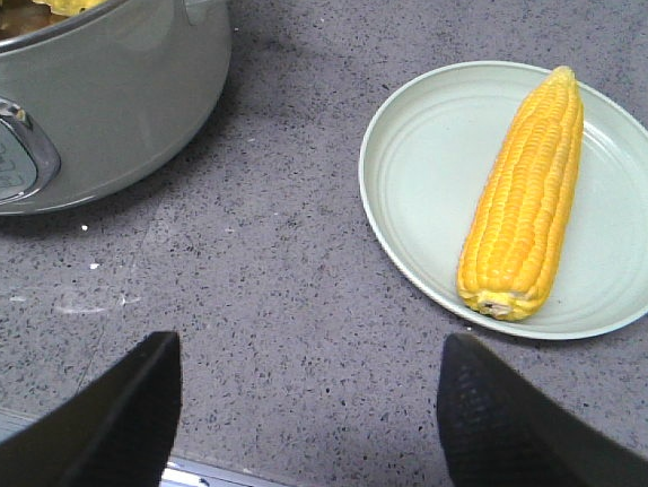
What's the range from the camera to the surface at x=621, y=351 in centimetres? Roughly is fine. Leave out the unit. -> 32
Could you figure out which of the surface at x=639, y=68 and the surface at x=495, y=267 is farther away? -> surface at x=639, y=68
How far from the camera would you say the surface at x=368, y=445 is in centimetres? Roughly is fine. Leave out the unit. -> 29
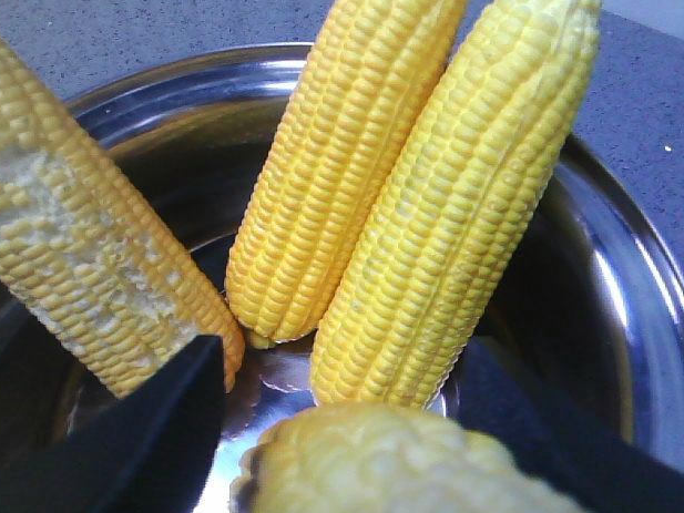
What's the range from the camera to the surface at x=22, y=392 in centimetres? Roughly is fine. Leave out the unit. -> 20
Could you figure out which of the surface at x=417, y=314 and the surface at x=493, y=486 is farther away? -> surface at x=417, y=314
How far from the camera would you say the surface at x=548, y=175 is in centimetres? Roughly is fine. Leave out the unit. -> 17
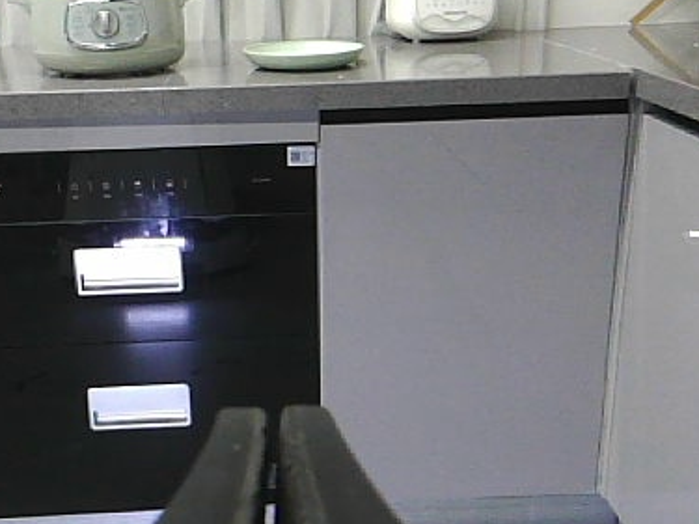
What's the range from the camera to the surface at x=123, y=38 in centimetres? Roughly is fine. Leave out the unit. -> 136
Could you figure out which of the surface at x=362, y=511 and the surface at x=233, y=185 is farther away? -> surface at x=233, y=185
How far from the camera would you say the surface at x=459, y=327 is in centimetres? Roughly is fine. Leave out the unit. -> 149
